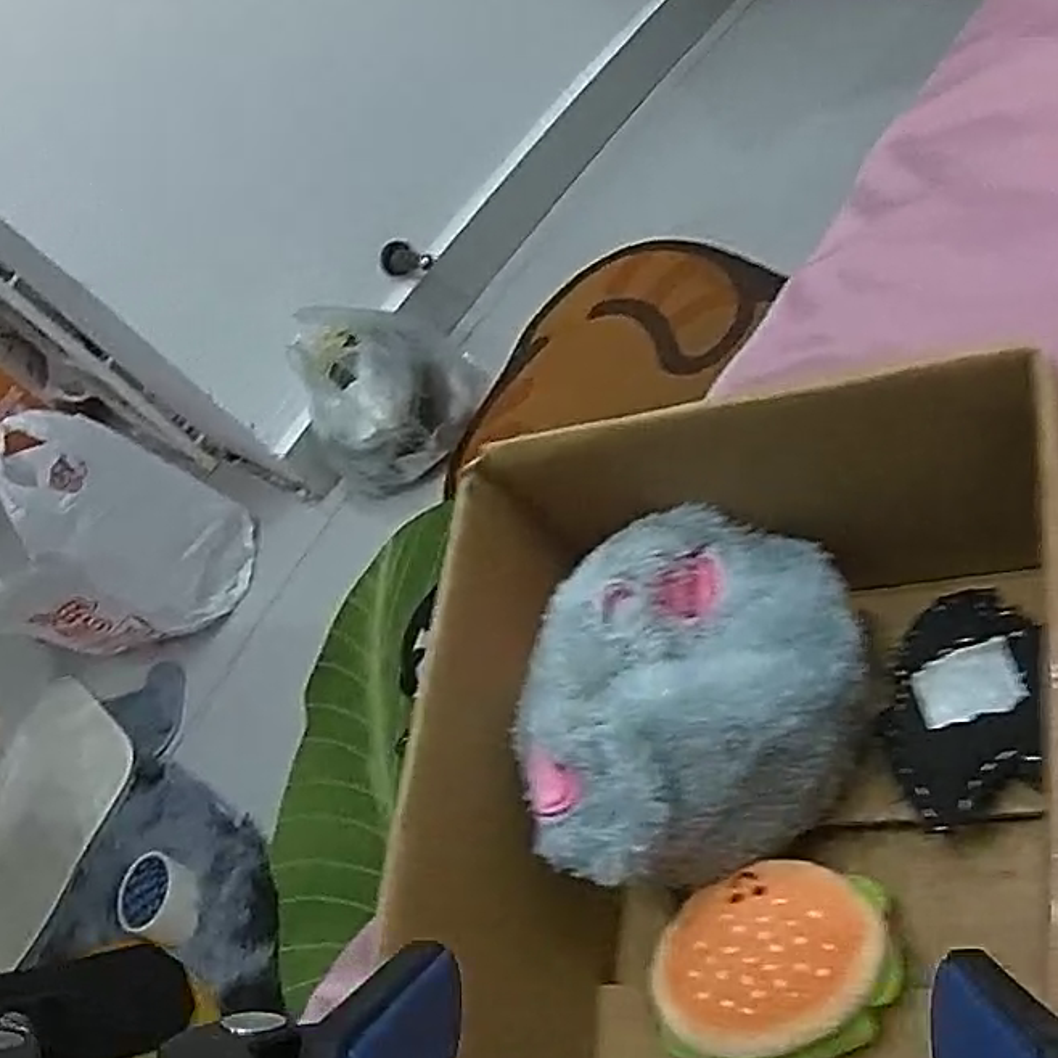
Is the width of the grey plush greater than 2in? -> yes
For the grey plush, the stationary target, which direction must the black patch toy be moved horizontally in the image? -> left
